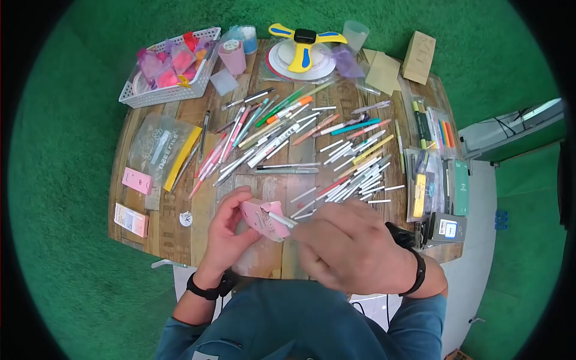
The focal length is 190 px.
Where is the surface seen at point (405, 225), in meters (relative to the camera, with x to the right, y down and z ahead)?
(0.284, 0.105, 0.386)

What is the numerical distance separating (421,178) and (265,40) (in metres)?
0.614

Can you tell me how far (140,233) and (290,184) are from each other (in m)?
0.422

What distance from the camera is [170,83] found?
15.72 inches

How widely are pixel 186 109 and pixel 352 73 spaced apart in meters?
0.479

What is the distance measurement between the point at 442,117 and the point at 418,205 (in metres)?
0.340

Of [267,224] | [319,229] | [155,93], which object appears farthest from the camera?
[155,93]

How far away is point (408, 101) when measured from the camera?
0.443 m

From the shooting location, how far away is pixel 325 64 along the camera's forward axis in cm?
43.7

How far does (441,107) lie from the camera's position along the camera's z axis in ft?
1.453

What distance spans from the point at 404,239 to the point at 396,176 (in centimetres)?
24.3

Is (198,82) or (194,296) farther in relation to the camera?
(198,82)

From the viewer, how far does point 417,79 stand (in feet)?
1.406

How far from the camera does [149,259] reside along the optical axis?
2.568 ft

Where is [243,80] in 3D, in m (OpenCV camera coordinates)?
(-0.131, -0.283, 0.444)

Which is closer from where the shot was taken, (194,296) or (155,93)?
(194,296)

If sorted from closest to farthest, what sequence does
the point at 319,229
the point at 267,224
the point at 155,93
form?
the point at 319,229 → the point at 267,224 → the point at 155,93

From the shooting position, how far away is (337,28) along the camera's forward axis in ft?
1.336

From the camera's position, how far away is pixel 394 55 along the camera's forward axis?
0.461m

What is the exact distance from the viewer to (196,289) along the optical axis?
0.273m

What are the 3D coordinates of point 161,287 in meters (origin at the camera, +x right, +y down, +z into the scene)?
(-0.789, 0.642, 0.793)

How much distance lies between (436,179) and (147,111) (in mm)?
854
